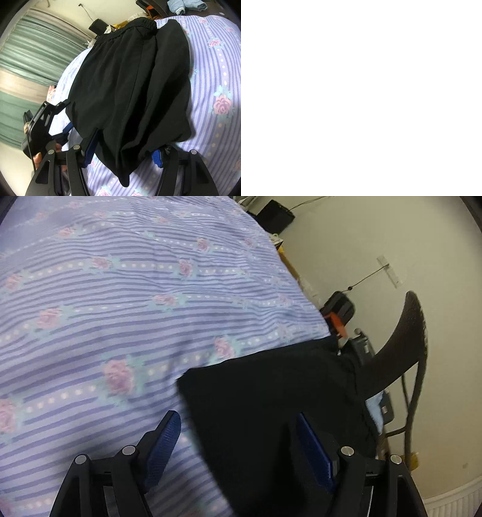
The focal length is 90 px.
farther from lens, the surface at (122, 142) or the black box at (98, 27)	the black box at (98, 27)
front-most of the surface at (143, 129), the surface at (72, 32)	the surface at (143, 129)
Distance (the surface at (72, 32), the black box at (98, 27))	653 mm
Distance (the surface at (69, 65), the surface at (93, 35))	1798 mm
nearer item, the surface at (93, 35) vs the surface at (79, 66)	the surface at (79, 66)
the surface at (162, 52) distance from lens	93 mm
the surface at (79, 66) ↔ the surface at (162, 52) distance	417 mm
